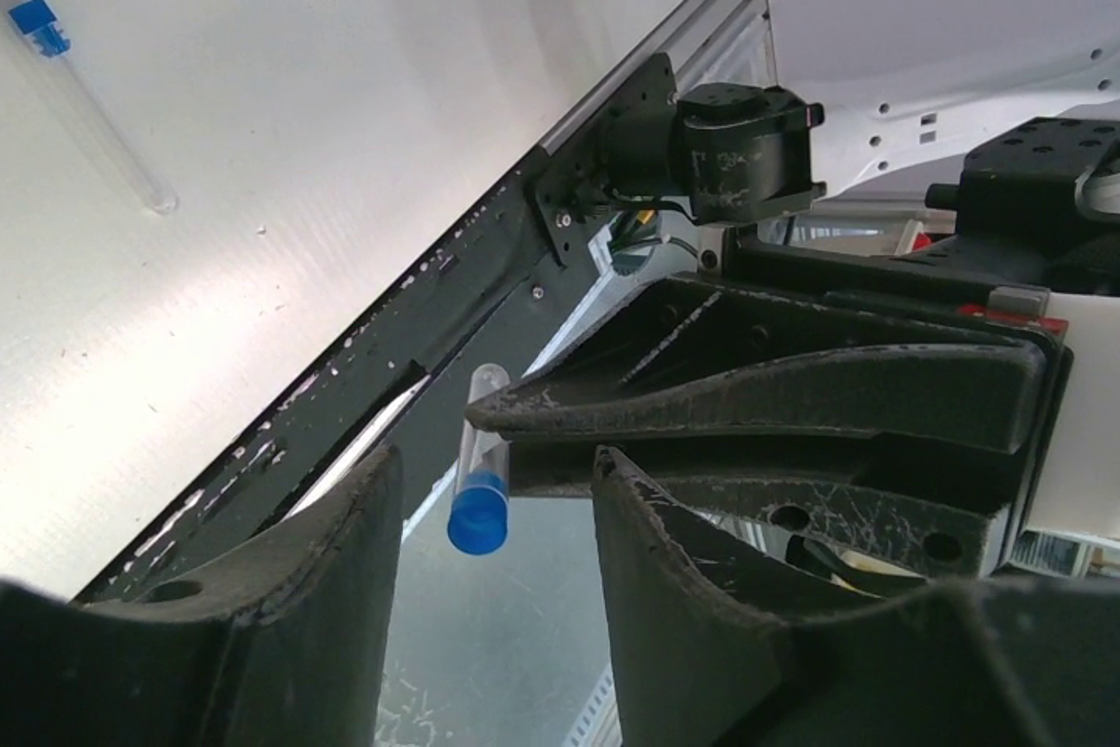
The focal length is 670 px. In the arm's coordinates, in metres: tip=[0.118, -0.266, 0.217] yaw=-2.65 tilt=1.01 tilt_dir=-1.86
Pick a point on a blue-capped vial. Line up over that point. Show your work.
Blue-capped vial: at (479, 506)
Going straight down, the gripper lands at: (136, 341)
Offset right in the picture: about -0.010 m (measured parallel to the ground, though from here the point appears right of the landing spot)
Offset up in the picture: about -0.008 m
Picture right, in the arm's axes = (cos(yaw), sin(yaw)) = (cos(-2.65), sin(-2.65)) = (-0.882, -0.472)
Picture up, in the arm's axes = (-sin(yaw), cos(yaw)) = (0.472, -0.882)
Move = offset right * picture right + offset up * picture up = -0.010 * (-0.882, -0.472) + (-0.008) * (0.472, -0.882) = (0.005, 0.012) m
Goal = tip + move = (0.118, -0.266) + (0.005, 0.012) = (0.123, -0.254) m
Length of the move = sqrt(0.005^2 + 0.012^2) = 0.013 m
Lined up before moving (within 0.02 m)? 0.013 < 0.02, so yes
